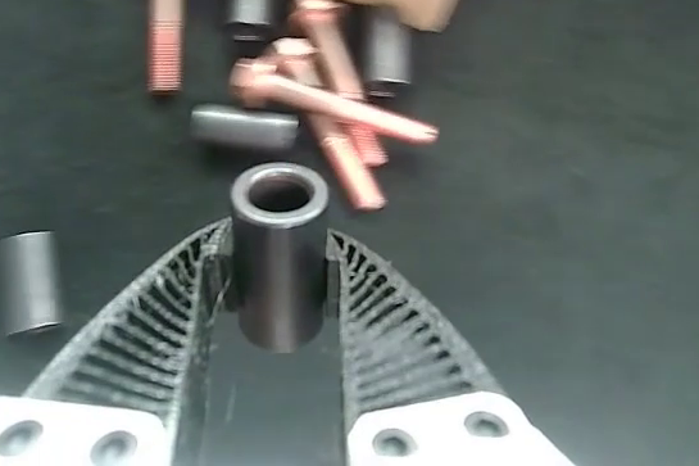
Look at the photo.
Estimate how far the single bolt at (160, 9) lies from the black sleeve at (278, 258) in the physical scene.
(1) 0.30 m
(2) 0.55 m
(3) 0.16 m
3

Actual length of the black sleeve, please.
(1) 0.09 m
(2) 0.04 m
(3) 0.19 m
(4) 0.39 m
2

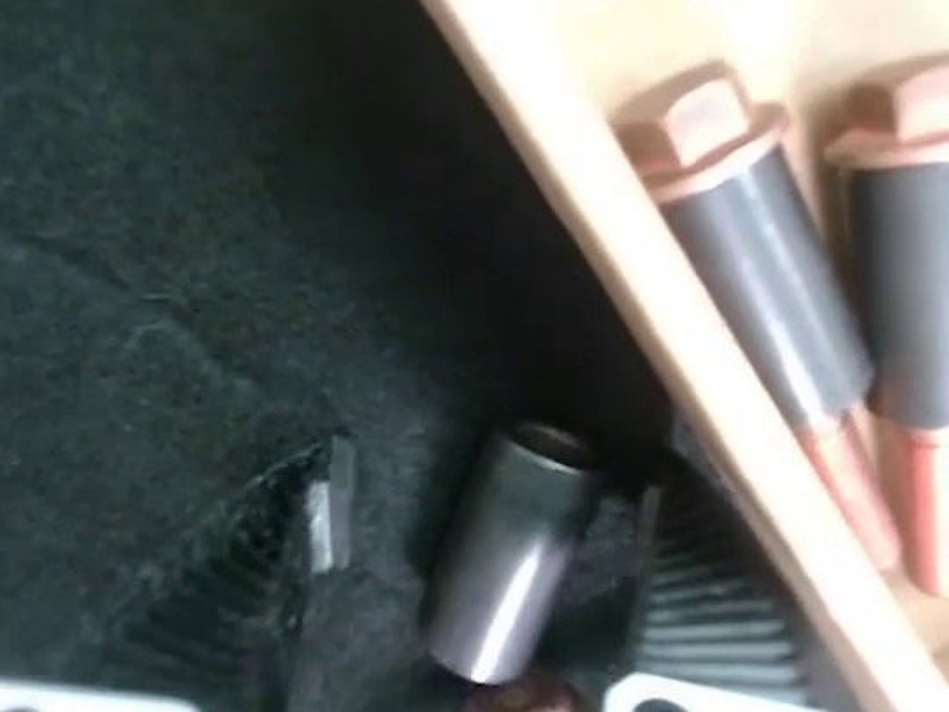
Actual length of the grey sleeve, please.
(1) 0.08 m
(2) 0.04 m
(3) 0.32 m
(4) 0.15 m
2

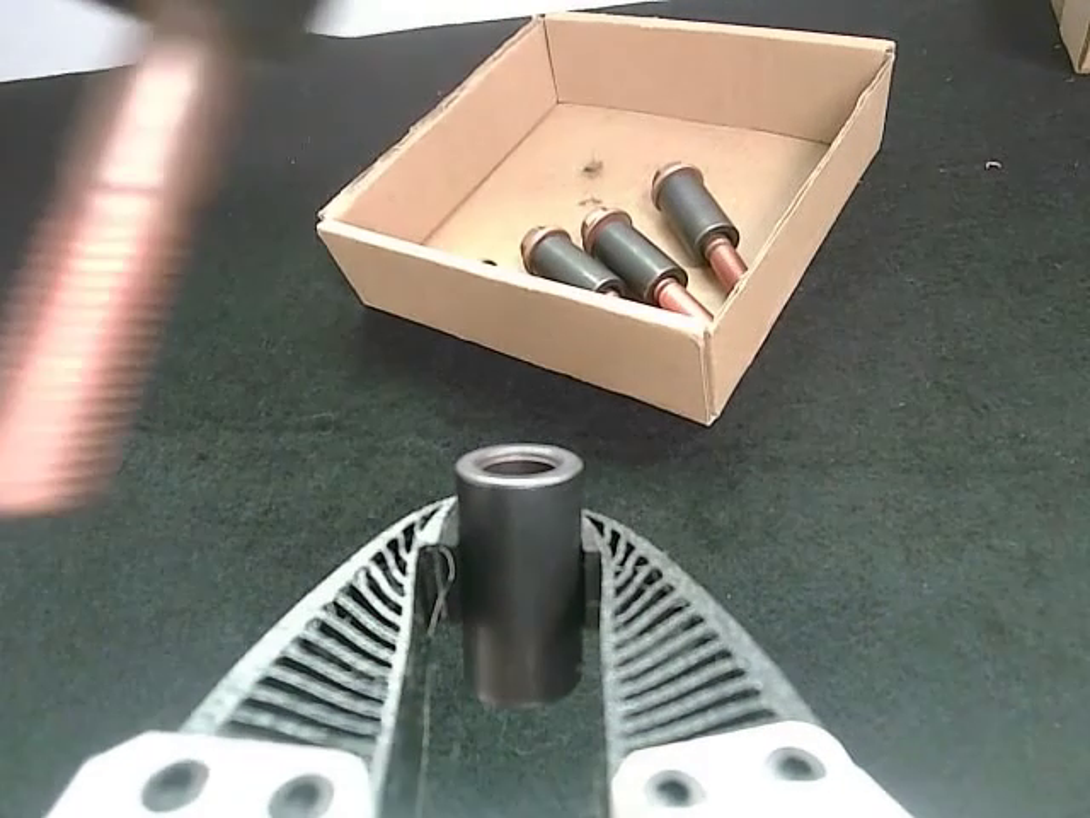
Actual length of the dark sleeve, please.
(1) 0.04 m
(2) 0.02 m
1

